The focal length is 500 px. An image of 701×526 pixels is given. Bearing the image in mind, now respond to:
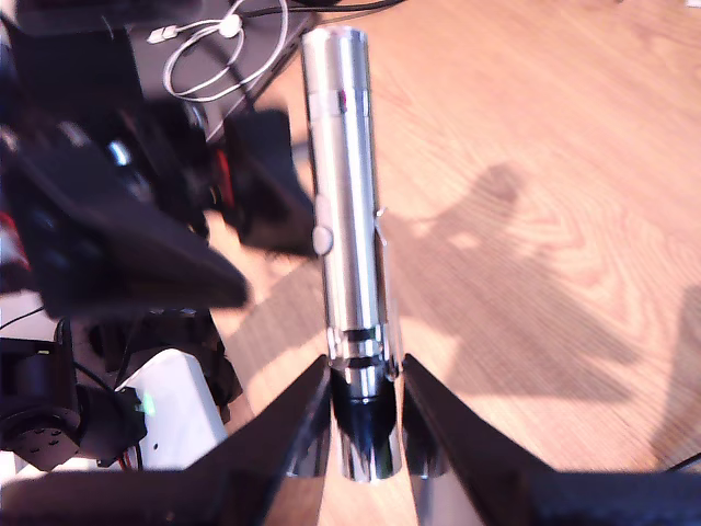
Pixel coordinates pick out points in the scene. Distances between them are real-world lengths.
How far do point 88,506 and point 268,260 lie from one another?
1.419ft

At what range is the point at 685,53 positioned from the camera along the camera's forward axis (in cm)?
38.0

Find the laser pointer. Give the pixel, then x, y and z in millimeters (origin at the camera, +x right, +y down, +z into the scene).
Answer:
(345, 208), at (-3, -13, 115)

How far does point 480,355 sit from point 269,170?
23.7cm

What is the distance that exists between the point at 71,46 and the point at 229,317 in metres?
0.313

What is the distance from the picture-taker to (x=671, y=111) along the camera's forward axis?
0.368 m

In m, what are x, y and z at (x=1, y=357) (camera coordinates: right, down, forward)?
(-0.267, 0.071, 0.375)

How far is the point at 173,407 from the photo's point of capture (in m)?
0.472

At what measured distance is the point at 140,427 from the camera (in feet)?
1.552

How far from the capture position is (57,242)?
6.48 inches

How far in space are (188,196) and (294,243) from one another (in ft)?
0.176

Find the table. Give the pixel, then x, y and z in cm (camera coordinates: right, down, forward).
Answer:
[547,164], at (15.0, -7.8, 39.6)

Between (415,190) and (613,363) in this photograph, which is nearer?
(613,363)

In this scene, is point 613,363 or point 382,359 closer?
point 382,359

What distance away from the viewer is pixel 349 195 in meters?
0.115

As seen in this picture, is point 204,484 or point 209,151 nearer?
point 204,484

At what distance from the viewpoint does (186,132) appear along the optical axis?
210 mm

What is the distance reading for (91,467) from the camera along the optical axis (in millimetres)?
464

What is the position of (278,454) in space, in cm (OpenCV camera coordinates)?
(-1.3, 3.2, 8.2)
